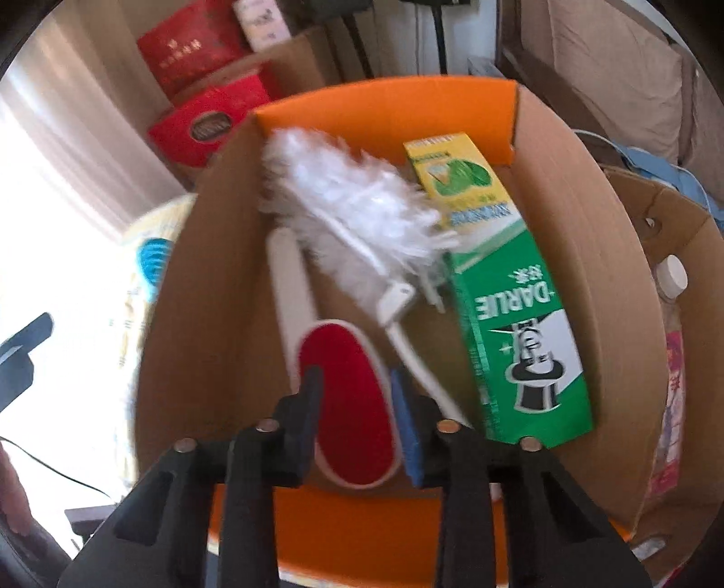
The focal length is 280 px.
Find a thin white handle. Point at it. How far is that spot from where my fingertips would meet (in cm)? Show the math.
Where the fingertips would meet: pixel (356, 377), depth ≈ 12.9 cm
Thin white handle: pixel (295, 305), depth ≈ 19.0 cm
Forward = object depth - fingertip depth = 19.0 - 12.9 = 6.1 cm
Right of the fingertips ≈ -4.2 cm
Down from the fingertips ≈ -3.4 cm
Total distance = √(forward² + right² + down²) = √(6.1² + (-4.2)² + (-3.4)²) = 8.1 cm
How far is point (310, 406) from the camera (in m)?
0.090
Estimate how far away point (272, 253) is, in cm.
20.9
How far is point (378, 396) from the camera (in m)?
0.148
